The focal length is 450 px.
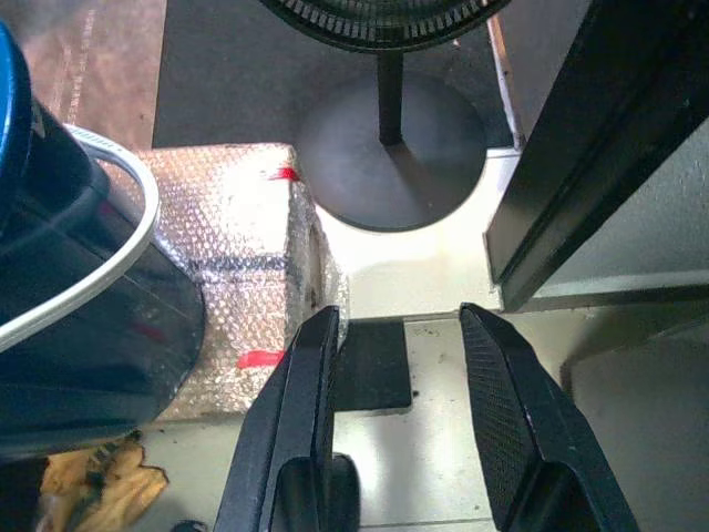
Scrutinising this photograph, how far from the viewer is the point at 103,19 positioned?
0.991 m

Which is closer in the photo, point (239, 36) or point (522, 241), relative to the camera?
point (522, 241)

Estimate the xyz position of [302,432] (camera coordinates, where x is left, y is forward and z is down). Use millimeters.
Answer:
(9, 70, 27)

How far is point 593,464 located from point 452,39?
484mm

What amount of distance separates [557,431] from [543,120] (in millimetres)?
432

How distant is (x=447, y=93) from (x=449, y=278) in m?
0.366

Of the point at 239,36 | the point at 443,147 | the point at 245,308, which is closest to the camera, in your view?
the point at 245,308

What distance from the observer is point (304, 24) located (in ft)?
1.515

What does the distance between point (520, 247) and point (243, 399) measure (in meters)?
0.376

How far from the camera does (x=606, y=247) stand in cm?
50.9

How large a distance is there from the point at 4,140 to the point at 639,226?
0.514m

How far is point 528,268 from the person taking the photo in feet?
1.900

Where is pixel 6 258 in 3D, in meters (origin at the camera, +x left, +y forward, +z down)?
(0.177, 0.225, -0.001)

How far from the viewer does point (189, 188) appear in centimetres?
53.2

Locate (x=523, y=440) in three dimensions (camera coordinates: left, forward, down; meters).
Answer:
(-0.027, 0.074, 0.030)

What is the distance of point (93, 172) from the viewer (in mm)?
309

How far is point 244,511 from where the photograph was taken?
65 millimetres

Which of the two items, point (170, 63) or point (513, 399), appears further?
point (170, 63)

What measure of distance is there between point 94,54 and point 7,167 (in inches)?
36.55

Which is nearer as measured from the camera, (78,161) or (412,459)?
(78,161)

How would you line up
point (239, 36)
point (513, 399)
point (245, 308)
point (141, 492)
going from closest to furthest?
point (513, 399) → point (245, 308) → point (141, 492) → point (239, 36)

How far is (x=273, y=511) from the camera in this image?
65 millimetres

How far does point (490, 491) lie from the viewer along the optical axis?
8.9 centimetres
